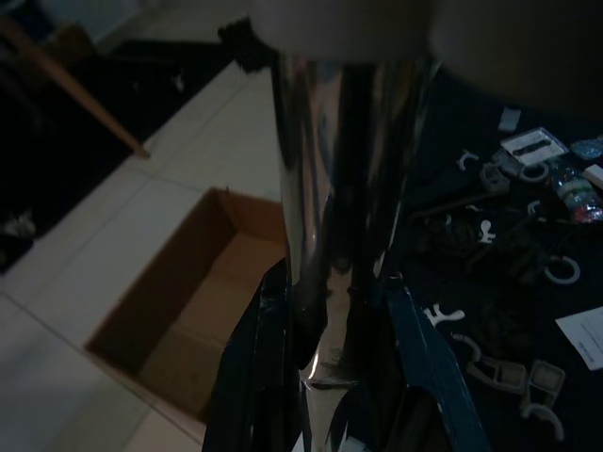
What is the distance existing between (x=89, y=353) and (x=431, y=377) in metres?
0.811

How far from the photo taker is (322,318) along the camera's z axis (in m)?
0.076

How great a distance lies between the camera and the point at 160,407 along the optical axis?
801 millimetres

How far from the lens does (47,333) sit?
3.080 ft

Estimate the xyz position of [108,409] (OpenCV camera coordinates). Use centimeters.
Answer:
(-41.8, 37.6, 81.3)

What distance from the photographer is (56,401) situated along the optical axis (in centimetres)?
84.1

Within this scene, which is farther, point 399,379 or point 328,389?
point 328,389

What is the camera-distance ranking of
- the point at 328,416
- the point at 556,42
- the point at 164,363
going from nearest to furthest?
1. the point at 556,42
2. the point at 328,416
3. the point at 164,363

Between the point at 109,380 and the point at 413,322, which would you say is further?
the point at 109,380

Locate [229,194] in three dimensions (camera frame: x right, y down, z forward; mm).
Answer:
(-172, -85, 875)

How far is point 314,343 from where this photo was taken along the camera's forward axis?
3.19 inches

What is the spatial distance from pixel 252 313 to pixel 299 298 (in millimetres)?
13

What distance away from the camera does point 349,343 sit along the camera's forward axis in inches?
3.12

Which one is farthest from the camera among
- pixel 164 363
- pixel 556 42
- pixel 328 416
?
pixel 164 363

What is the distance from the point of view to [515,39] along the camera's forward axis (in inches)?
1.82

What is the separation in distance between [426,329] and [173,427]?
84.2cm

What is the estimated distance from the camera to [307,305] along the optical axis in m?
0.076

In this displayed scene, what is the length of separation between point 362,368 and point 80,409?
3.148 ft

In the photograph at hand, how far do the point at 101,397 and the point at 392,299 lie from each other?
944mm

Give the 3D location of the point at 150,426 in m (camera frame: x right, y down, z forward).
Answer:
(-0.317, 0.397, 0.784)

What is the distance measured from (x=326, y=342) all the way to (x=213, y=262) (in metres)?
0.898

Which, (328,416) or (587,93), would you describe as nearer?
(587,93)

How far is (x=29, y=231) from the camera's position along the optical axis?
114.7 cm
